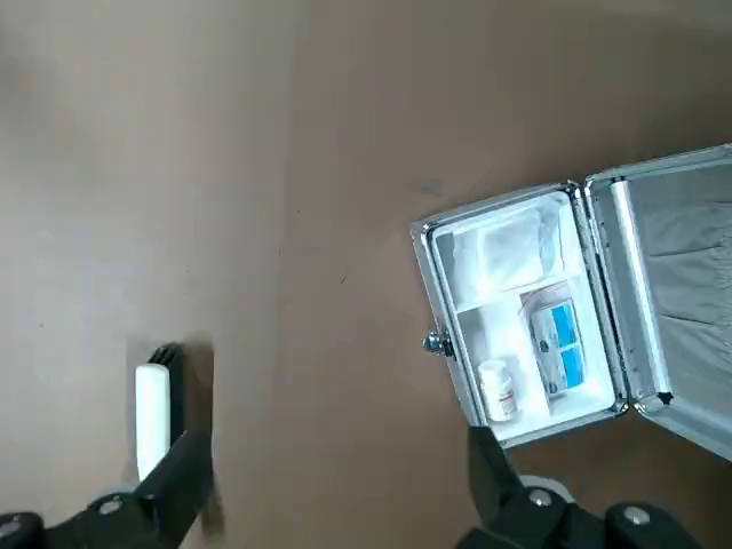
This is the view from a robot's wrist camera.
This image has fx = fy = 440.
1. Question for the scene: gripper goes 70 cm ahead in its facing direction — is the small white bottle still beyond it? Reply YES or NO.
NO
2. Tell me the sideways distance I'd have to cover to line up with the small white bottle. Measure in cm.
right 14 cm
